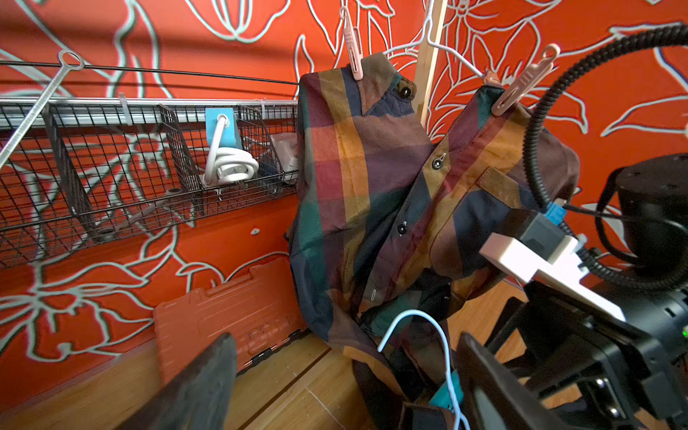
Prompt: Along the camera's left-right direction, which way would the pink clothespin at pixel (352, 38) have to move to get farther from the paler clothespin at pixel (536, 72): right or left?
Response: left

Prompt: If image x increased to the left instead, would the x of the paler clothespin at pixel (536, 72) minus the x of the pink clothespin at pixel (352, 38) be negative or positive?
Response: negative

